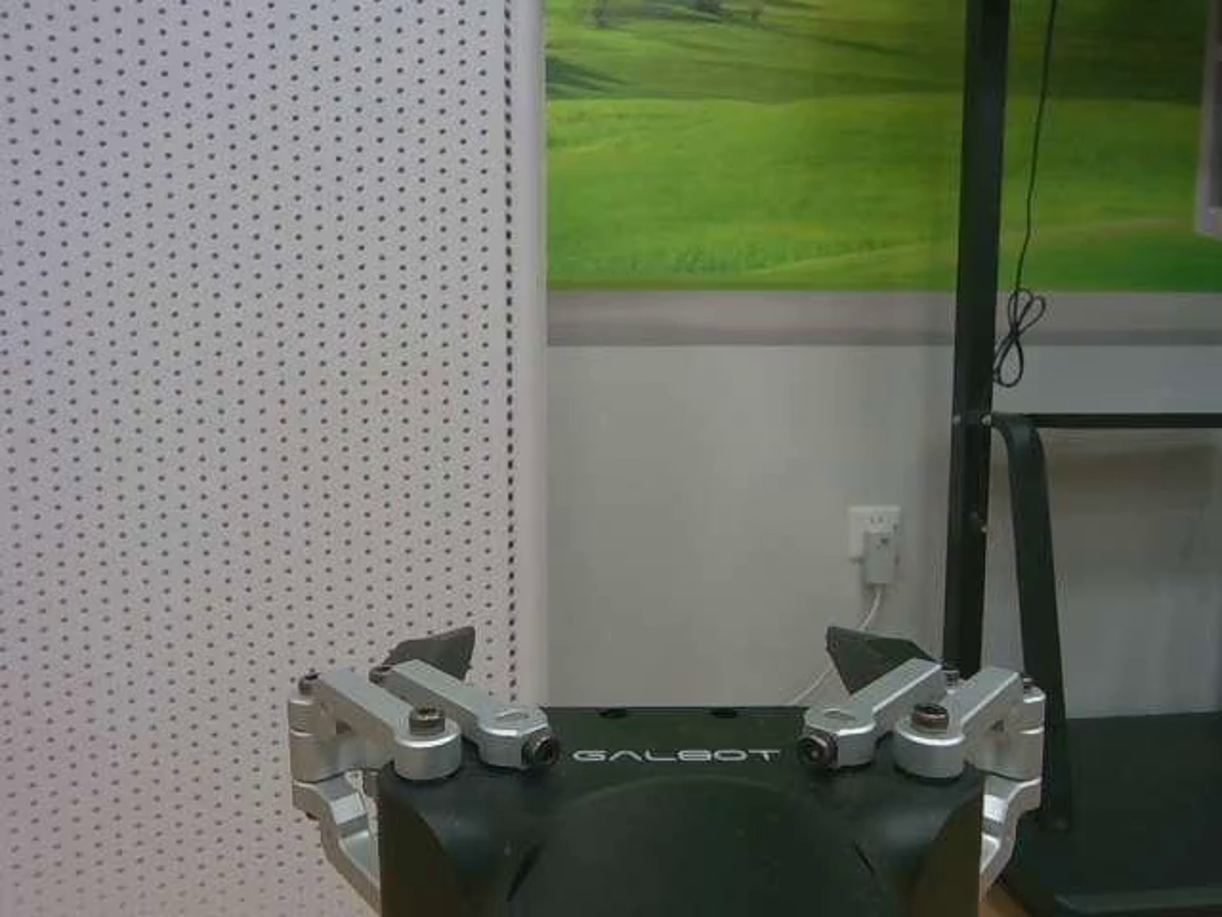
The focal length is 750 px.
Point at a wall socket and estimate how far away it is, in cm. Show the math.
Location: (881, 520)
Opposite edges: (848, 533), (896, 533)
Size in the image = 896 - 848 = 48 px
Actual size: about 7.6 cm
Depth = focal length * actual size / size in the image = 750 * 7.6 / 48 = 118.8 cm
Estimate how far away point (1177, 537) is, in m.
1.246
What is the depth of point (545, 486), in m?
0.674
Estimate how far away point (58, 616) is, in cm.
63.4
